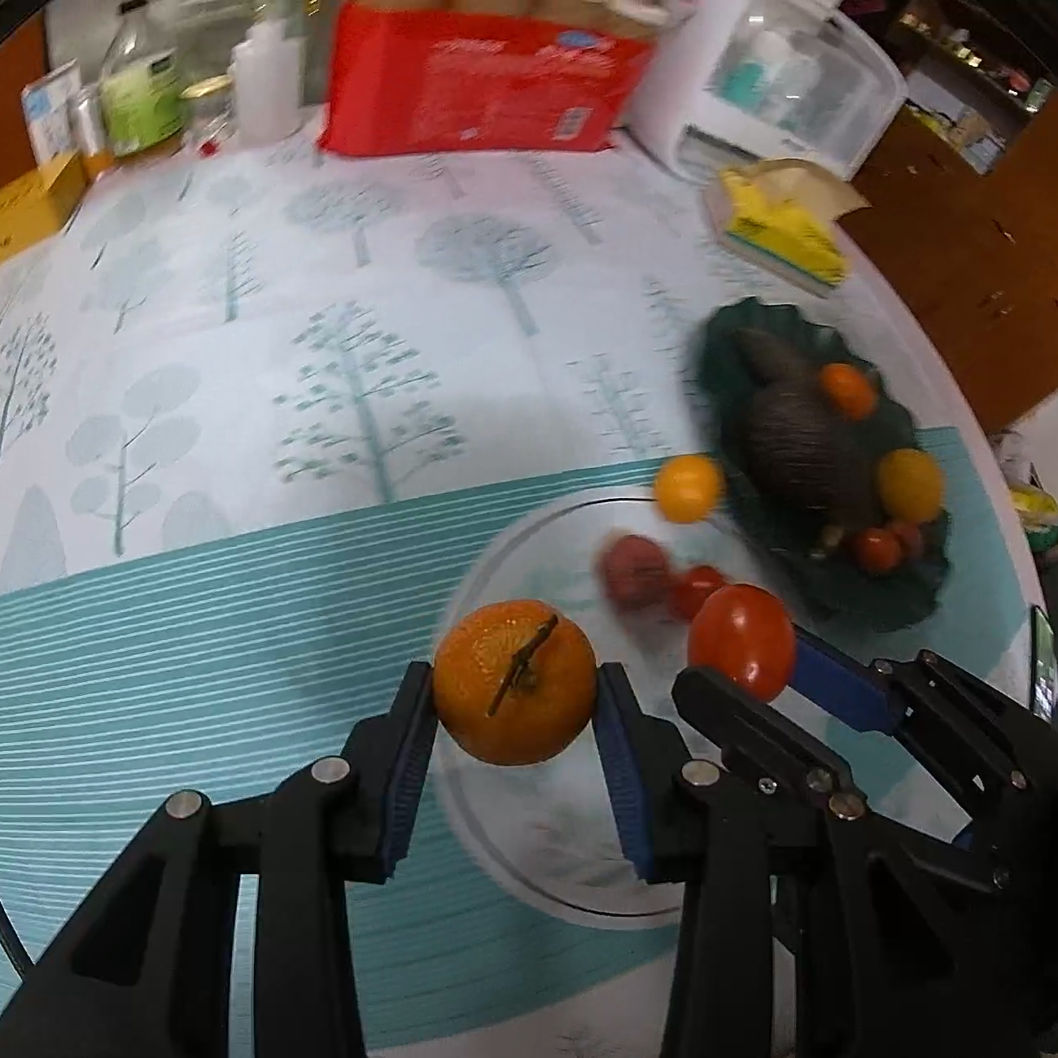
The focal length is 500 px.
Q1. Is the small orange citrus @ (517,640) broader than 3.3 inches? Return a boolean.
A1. False

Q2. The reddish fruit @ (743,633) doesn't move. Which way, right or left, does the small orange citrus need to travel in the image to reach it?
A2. Right

